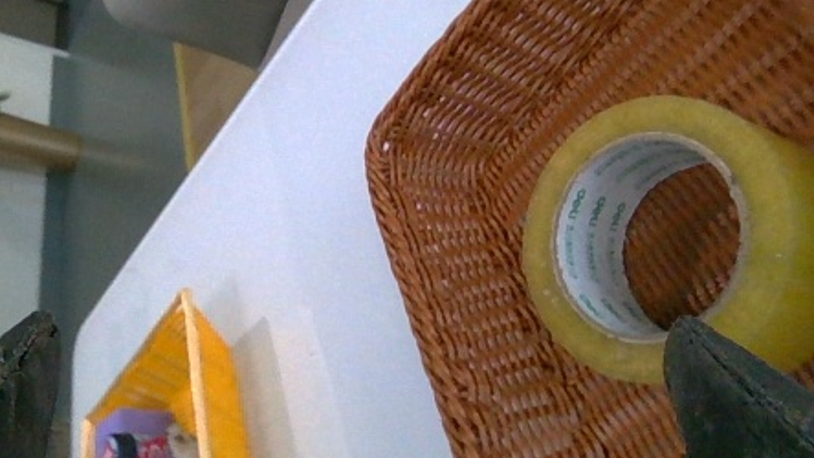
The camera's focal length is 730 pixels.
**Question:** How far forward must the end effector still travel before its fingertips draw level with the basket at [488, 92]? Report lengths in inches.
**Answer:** Around 12 in to go.

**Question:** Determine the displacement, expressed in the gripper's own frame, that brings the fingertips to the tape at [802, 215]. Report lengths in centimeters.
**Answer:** The fingertips will meet the tape at [802, 215] after a gripper-frame move of 16 cm right, 6 cm down and 13 cm forward.

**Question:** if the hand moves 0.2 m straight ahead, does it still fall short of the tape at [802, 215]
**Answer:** no

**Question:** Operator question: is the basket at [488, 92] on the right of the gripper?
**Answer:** yes

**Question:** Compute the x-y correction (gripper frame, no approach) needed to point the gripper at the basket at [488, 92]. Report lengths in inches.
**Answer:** It's 4 in right and 4 in down in the gripper's frame.

